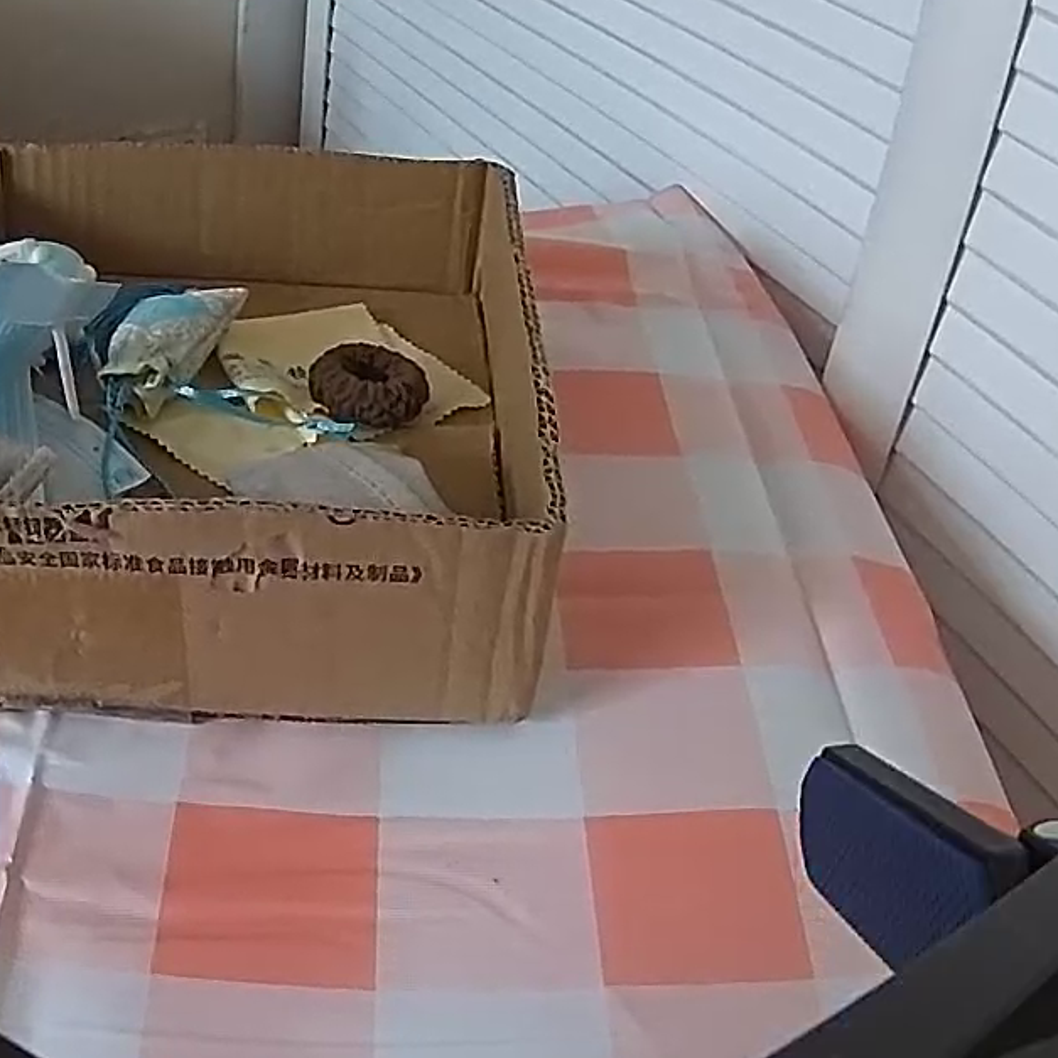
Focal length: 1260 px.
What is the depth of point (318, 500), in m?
0.372
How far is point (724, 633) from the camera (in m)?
0.394
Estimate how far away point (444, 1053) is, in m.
0.274
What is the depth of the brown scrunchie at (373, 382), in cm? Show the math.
Real span ≈ 4.4 cm
Edges: (313, 361), (423, 413)
Span in pixels = √((423 − 313)² + (413 − 361)²) = 122 px
Distance from the camera = focal length × real span / span in pixels = 1260 × 4.4 / 122 = 45.4 cm
